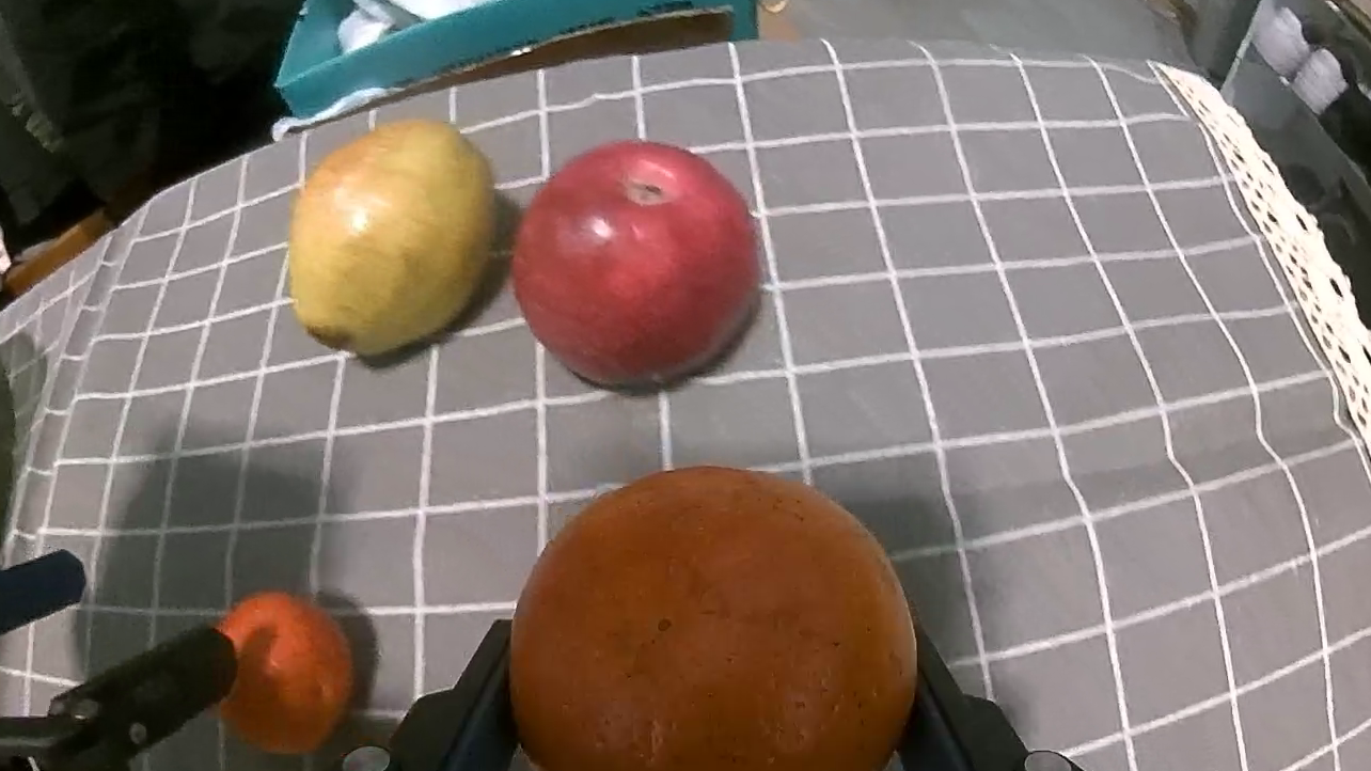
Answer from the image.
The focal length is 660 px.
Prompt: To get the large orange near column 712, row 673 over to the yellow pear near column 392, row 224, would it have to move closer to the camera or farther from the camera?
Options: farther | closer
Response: farther

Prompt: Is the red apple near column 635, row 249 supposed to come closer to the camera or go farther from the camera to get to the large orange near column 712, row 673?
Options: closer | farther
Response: closer

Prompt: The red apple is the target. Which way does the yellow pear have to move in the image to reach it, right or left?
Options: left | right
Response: right

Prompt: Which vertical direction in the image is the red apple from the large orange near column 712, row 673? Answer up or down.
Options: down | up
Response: up

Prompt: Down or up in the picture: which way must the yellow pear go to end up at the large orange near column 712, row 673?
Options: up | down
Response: down

